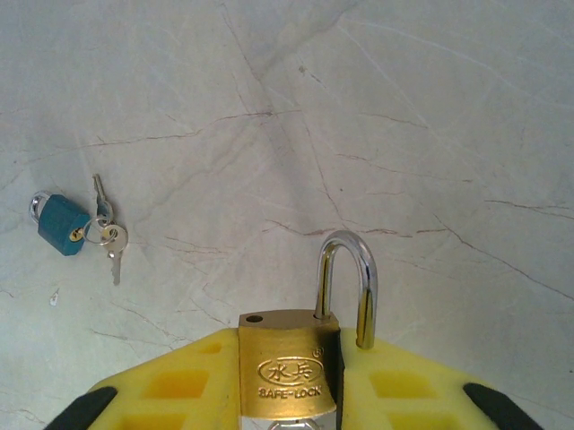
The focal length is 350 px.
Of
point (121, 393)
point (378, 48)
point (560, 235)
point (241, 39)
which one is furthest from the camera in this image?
point (241, 39)

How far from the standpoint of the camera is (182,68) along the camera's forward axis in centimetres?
16.6

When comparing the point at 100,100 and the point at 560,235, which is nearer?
the point at 560,235

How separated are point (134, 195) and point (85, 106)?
0.206ft

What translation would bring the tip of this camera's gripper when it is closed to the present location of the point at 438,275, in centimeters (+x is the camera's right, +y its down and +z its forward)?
(5.2, -1.5, 2.8)

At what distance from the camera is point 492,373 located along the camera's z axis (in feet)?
0.37

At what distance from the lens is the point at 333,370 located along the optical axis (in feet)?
0.28

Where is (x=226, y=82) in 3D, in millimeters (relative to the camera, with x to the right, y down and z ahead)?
(-25, -59, 156)

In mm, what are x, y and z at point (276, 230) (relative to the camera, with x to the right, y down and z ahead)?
(-2, 6, 144)

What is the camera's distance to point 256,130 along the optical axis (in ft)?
0.49

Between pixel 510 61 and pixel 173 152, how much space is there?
0.453 feet

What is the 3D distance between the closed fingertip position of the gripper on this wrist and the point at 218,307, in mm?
69

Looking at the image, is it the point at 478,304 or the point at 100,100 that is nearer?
the point at 478,304

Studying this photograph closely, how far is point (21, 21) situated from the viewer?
0.706 feet

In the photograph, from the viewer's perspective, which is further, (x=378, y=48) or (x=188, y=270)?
(x=188, y=270)

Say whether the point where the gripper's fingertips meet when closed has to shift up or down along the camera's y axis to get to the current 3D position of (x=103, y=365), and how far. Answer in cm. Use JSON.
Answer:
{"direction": "down", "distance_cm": 4.2}

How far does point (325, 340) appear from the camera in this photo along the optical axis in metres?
0.08

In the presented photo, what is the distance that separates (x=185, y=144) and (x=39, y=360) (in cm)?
15.3

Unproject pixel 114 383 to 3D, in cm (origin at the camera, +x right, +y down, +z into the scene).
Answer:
(-3.1, 3.1, 6.5)

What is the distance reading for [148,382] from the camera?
6.7 cm

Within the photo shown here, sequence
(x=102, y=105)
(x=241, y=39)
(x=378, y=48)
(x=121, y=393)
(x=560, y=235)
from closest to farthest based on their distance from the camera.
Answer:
(x=121, y=393) < (x=560, y=235) < (x=378, y=48) < (x=241, y=39) < (x=102, y=105)

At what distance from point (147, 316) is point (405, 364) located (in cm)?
13.5

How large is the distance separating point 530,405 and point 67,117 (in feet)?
0.80

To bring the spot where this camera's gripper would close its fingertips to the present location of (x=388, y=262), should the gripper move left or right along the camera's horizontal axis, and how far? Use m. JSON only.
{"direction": "right", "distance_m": 0.037}

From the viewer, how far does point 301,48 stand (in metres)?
0.14

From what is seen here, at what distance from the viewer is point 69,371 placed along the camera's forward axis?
0.19 meters

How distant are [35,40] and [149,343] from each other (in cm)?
19.2
